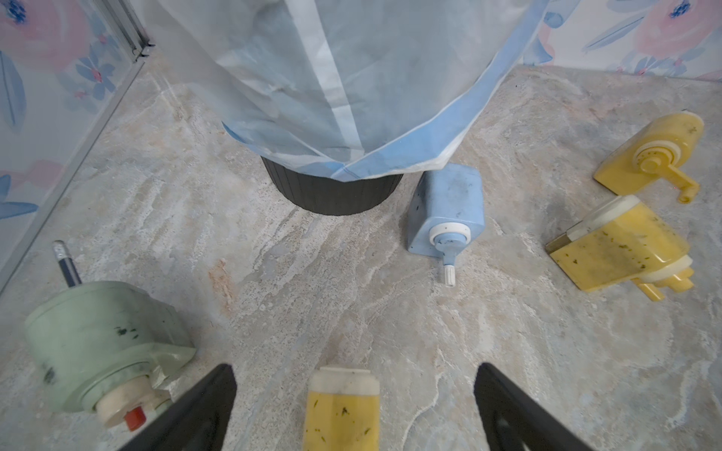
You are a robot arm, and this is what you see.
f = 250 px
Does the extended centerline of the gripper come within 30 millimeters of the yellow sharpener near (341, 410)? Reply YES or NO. NO.
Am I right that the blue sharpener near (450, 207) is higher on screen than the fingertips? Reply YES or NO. YES.
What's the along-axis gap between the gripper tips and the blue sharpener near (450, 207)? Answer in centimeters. 14.3 centimeters ahead.
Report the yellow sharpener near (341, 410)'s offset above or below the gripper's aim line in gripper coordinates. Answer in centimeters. It's 6.4 centimeters down.
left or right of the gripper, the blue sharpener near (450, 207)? Right, I think.
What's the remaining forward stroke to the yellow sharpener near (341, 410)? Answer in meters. 0.023 meters.
